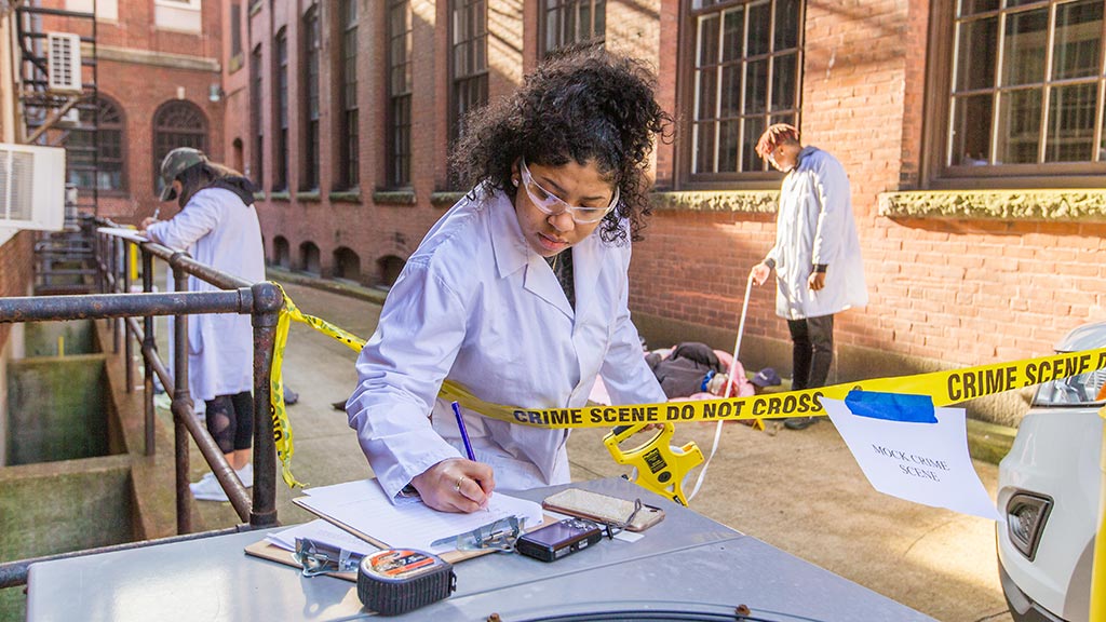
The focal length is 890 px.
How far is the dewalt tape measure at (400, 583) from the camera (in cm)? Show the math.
Edges: (356, 582), (456, 582)
Actual span ≈ 13.6 cm
Apparent span = 456 - 356 = 100 px
Depth = focal length · actual span / apparent span = 890 · 13.6 / 100 = 121.0 cm
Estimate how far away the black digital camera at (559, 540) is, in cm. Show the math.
Edges: (518, 553), (597, 524)
Actual span ≈ 13.4 cm
Apparent span = √((597 - 518)² + (553 - 524)²) = 84 px
Depth = focal length · actual span / apparent span = 890 · 13.4 / 84 = 142.0 cm
